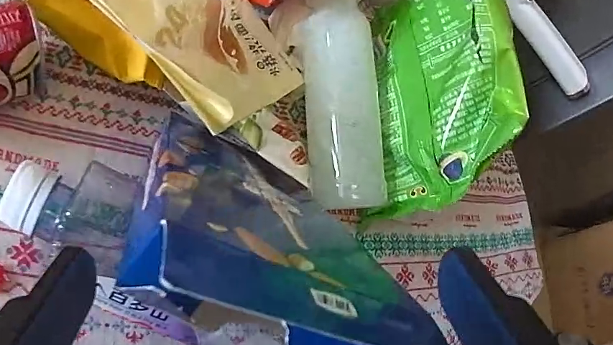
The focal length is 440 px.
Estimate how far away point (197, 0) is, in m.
0.217
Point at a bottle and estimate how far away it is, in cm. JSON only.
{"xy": [334, 37], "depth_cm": 27.8}
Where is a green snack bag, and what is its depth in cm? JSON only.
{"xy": [450, 82], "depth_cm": 25.4}
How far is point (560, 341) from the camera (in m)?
0.066
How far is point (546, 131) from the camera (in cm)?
49.1
